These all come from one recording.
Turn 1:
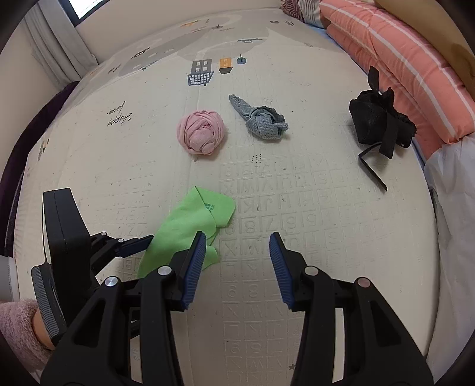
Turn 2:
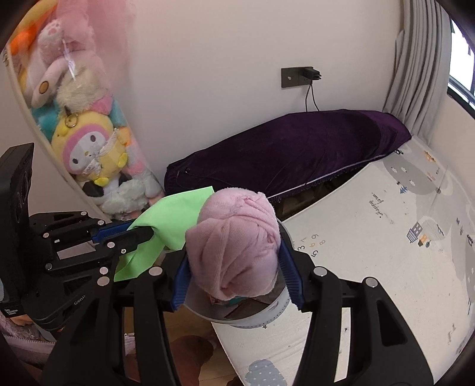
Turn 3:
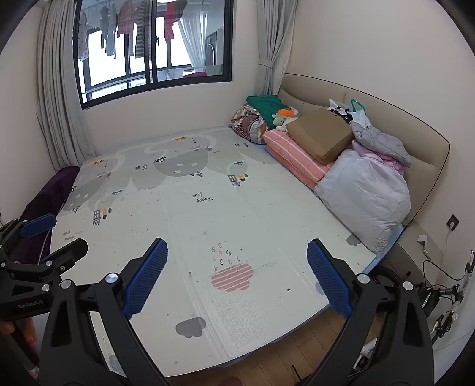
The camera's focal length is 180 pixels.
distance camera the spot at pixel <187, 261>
66.1 cm.

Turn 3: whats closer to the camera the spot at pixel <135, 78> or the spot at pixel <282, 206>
The spot at pixel <282, 206>.

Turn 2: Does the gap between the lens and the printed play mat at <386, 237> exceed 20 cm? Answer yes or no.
Yes.

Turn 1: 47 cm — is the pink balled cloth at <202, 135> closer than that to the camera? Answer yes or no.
Yes.

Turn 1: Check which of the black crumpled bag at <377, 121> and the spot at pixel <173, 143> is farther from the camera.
The spot at pixel <173, 143>.

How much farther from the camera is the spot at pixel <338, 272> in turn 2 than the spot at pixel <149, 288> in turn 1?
40.9 cm.

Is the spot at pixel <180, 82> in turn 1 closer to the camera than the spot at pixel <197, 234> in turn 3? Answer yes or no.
Yes.

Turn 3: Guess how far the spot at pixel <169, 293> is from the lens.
54.9 cm.

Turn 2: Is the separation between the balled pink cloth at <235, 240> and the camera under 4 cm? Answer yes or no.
No.

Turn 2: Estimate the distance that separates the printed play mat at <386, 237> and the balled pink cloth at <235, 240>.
69.7 cm.

